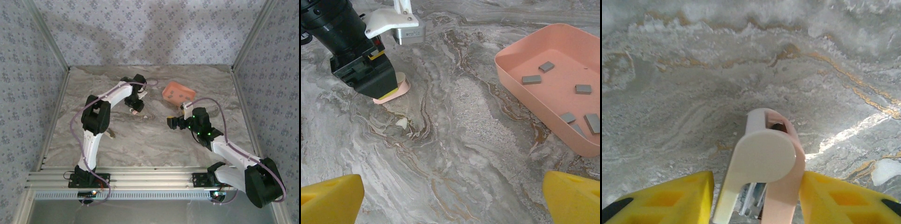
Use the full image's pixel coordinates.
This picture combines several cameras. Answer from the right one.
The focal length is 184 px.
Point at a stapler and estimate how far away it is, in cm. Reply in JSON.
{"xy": [763, 154], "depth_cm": 7.5}
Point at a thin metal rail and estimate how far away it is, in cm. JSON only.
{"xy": [748, 198], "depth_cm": 9.6}
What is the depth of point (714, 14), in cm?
8.2
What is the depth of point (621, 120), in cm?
10.4
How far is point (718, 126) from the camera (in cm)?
10.2
